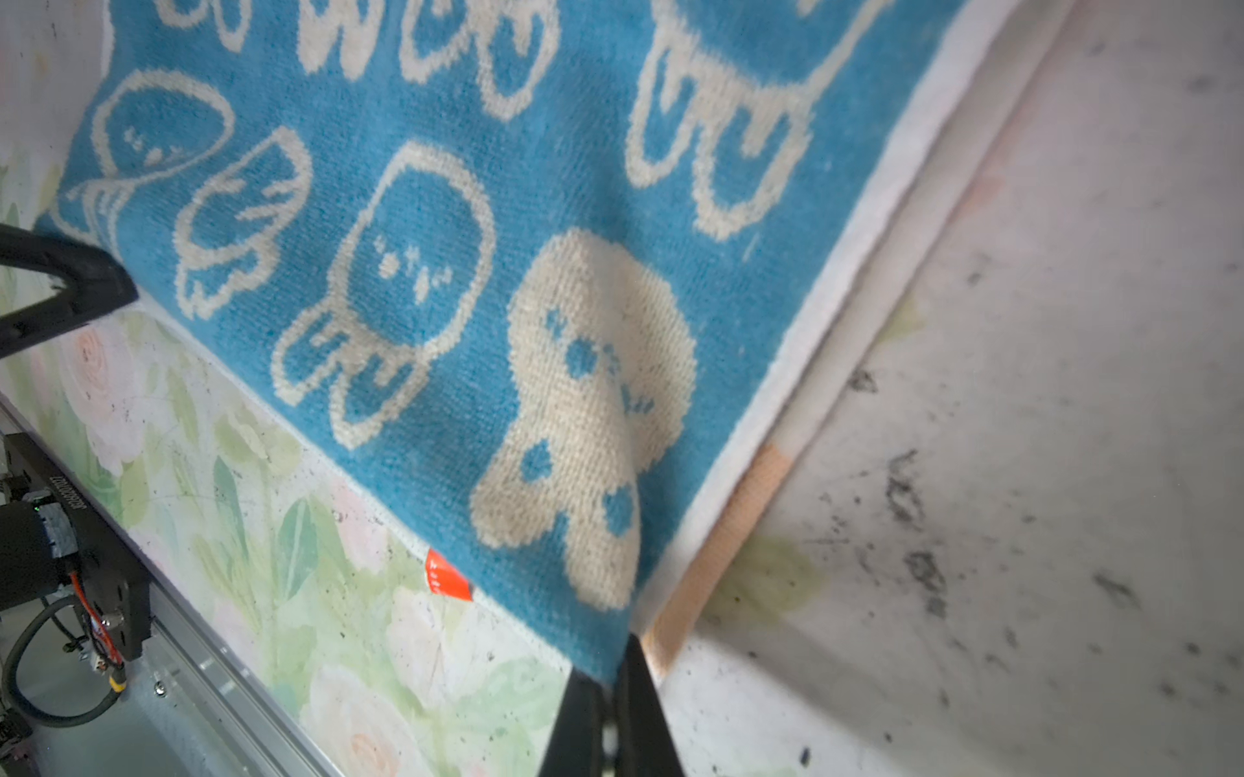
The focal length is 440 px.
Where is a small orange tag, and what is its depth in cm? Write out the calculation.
Location: (438, 584)
Opposite edges: (425, 562), (463, 600)
Size in the image = √((463 − 425)² + (600 − 562)²) = 54 px
Physical size ≈ 1.7 cm
Distance from the camera = focal length × physical size ÷ size in the image = 440 × 1.7 ÷ 54 = 13.9 cm
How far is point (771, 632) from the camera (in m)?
0.102
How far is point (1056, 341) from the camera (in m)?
0.073
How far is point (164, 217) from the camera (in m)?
0.123
